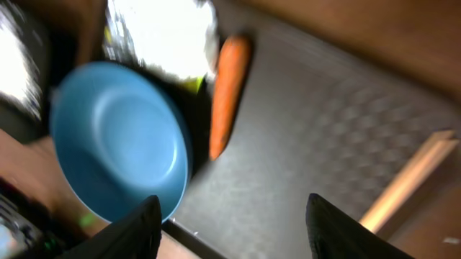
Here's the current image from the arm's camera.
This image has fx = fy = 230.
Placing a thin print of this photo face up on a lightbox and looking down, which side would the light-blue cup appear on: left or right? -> left
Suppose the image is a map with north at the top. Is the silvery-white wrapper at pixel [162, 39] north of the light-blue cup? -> yes
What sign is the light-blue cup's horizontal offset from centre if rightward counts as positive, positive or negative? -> negative
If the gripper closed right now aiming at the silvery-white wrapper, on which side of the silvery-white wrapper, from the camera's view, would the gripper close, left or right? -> right
